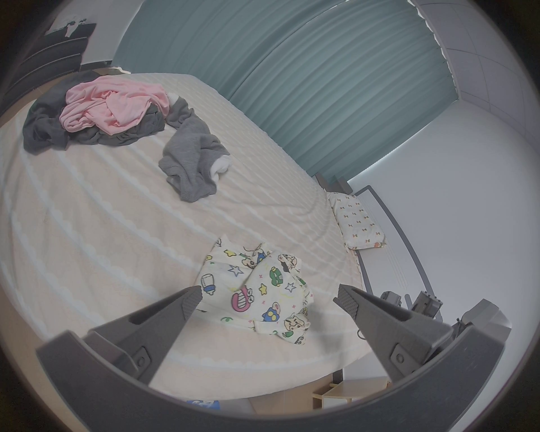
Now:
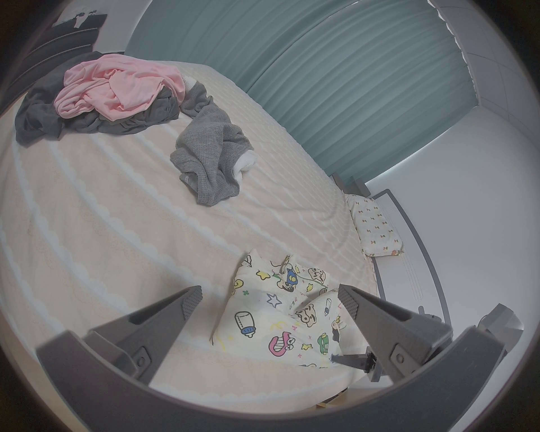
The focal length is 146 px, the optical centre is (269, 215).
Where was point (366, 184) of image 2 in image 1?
[348, 182]
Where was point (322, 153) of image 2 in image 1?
[305, 153]
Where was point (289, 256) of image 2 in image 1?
[261, 243]
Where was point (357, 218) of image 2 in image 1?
[339, 214]
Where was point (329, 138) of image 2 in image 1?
[310, 140]
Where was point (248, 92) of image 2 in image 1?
[231, 98]
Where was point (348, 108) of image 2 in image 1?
[327, 111]
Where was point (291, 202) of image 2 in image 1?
[267, 199]
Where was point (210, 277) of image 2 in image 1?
[191, 256]
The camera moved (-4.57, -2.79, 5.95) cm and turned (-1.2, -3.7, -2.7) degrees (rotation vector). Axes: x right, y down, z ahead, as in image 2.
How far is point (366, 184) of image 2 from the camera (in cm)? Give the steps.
Match in image 1: (348, 182)
Lens distortion: too large to triangulate
Depth ≈ 160.1 cm
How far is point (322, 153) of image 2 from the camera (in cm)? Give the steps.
Match in image 1: (305, 153)
Lens distortion: too large to triangulate
Depth ≈ 145.8 cm
